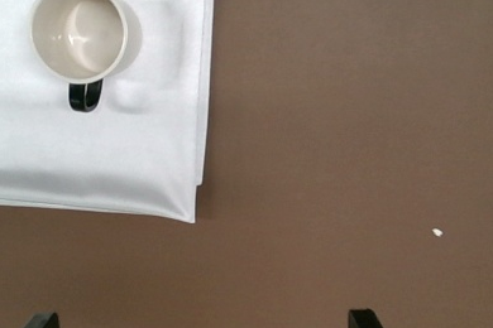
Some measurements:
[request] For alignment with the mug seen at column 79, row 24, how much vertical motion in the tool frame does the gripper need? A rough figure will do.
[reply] 14 centimetres up.
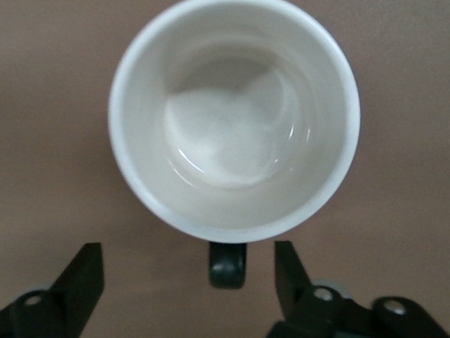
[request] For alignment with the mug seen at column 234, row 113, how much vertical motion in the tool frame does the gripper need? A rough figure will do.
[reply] 6 centimetres up.
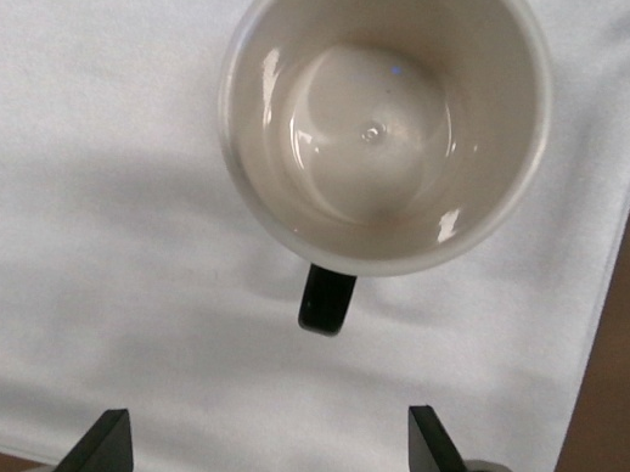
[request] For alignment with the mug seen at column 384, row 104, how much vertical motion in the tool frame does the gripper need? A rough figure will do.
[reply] 11 centimetres up.
